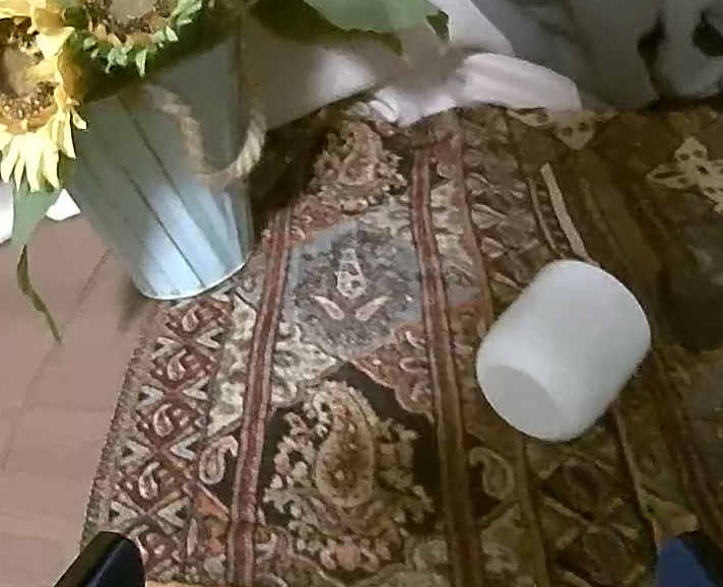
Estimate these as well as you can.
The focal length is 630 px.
Say the depth of the sunflower pot at (x=165, y=198). Reply in plain English.
Answer:
Approximately 360 millimeters.
The sunflower pot at (x=165, y=198) and the spot at pixel (x=482, y=484): distance? Reply in plain English.
Answer:
My estimate is 243 millimeters.
Depth estimate for the spot at pixel (x=482, y=484), please. Reply in plain English.
Answer:
Roughly 278 millimeters.
Does the gap between the lens and the white cup at (x=561, y=350) exceed 600 millimeters? Answer yes or no.
Answer:
No.
